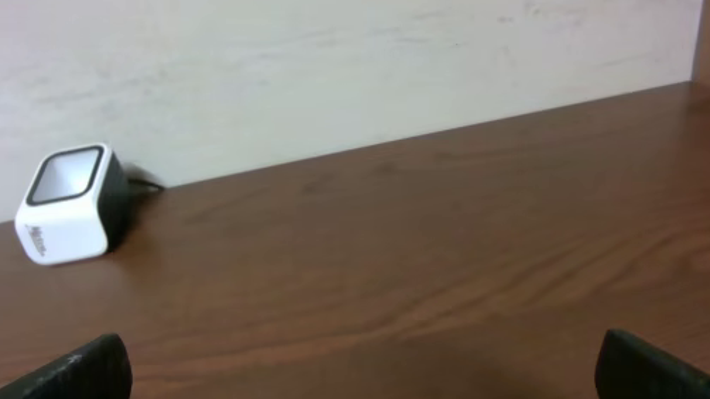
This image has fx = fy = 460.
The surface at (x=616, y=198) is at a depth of 416 mm.
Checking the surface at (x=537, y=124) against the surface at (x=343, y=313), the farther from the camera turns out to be the surface at (x=537, y=124).
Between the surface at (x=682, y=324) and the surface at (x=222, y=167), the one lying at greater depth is the surface at (x=222, y=167).
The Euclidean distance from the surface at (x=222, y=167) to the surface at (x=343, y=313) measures 327 mm.
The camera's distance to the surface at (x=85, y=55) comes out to 517 mm.
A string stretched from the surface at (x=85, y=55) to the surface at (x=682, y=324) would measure 611 mm.
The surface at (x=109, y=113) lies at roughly 550 mm from the camera.
